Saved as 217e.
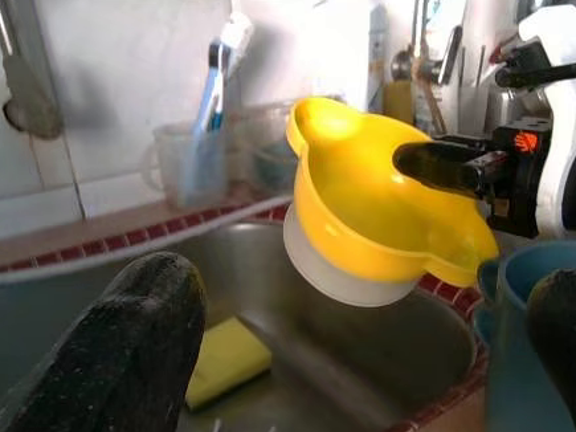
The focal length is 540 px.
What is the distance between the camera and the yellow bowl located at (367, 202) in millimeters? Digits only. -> 337
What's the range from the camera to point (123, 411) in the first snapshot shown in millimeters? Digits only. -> 66
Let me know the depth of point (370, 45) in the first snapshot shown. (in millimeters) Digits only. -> 576
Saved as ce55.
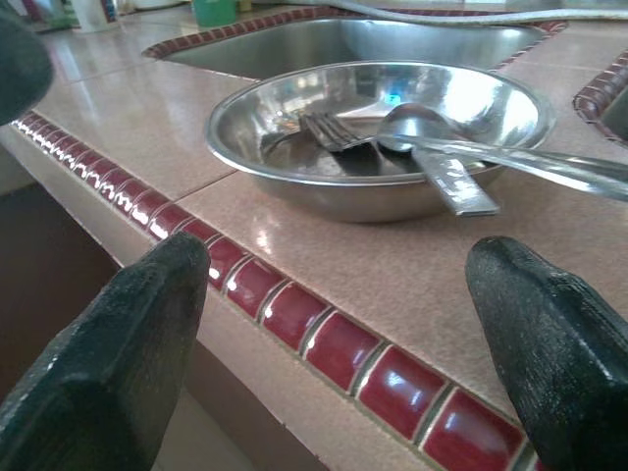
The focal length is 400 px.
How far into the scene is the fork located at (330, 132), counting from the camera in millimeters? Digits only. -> 213
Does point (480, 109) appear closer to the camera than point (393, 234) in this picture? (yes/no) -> no
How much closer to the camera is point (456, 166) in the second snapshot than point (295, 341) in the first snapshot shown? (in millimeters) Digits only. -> 421
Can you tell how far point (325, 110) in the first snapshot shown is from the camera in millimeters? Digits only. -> 336
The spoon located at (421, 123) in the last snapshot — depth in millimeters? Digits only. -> 191
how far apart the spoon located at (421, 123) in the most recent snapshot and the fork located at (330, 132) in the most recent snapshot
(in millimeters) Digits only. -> 48
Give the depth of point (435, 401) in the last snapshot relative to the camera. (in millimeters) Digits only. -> 94
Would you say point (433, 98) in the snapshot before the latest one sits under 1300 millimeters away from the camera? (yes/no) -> yes
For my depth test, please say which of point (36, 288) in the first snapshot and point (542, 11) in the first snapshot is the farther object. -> point (36, 288) in the first snapshot
